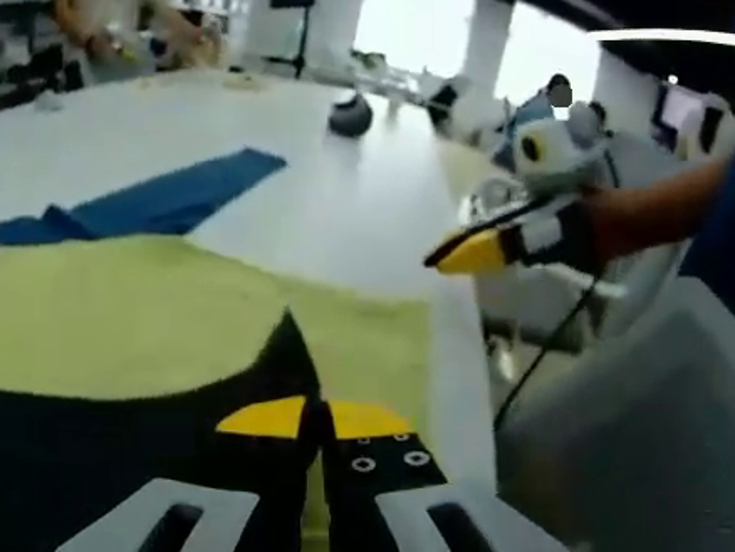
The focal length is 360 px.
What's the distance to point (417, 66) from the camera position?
Point (417, 66) sits about 455.2 centimeters away.
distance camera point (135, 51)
It's roughly 101.7 centimeters from the lens.
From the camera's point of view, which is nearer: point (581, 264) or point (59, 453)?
Point (59, 453), I think.
